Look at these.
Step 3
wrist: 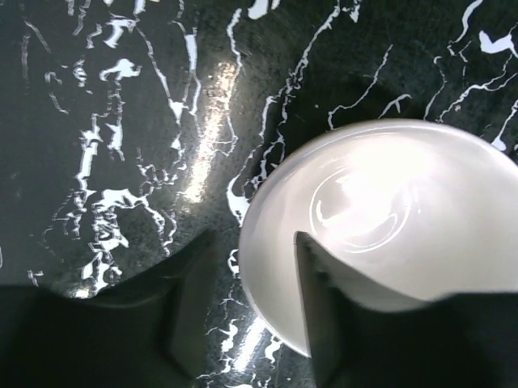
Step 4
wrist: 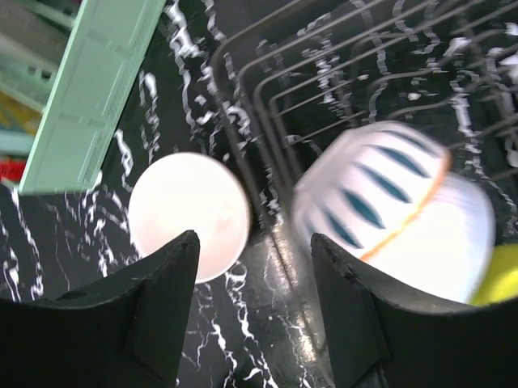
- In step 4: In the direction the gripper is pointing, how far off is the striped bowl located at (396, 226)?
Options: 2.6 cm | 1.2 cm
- 1.2 cm
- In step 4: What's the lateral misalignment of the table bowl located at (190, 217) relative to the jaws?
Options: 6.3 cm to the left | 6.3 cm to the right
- 6.3 cm to the left
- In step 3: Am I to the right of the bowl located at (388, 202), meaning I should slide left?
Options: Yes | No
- No
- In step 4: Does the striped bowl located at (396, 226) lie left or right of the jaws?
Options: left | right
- right
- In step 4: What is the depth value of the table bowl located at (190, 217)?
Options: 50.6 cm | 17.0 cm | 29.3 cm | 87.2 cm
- 29.3 cm
